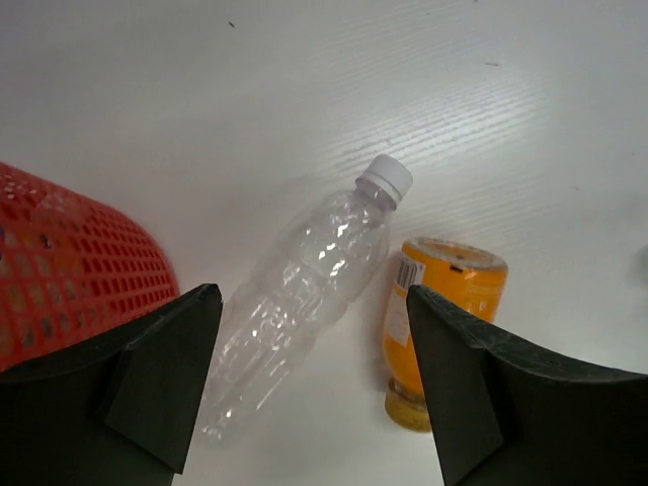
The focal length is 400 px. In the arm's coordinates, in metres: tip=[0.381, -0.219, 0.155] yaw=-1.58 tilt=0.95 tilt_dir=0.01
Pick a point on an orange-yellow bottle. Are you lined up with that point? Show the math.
Orange-yellow bottle: at (467, 273)
Spot straight below the gripper: (322, 283)
Error right in the image ~ 0.081 m
Error up in the image ~ 0.006 m
Image right, in the arm's axes = (cos(yaw), sin(yaw)) = (cos(-1.58), sin(-1.58)) = (-0.009, -1.000)
Image up, in the arm's axes = (-sin(yaw), cos(yaw)) = (1.000, -0.009)
Move = error right * image right + error up * image up = 0.081 * (-0.009, -1.000) + 0.006 * (1.000, -0.009) = (0.005, -0.081) m
Goal = tip + move = (0.381, -0.219) + (0.005, -0.081) = (0.386, -0.300) m
Length of the move = sqrt(0.005**2 + (-0.081)**2) = 0.081 m
Lined up (within 0.02 m)? 0.081 >= 0.02, so no
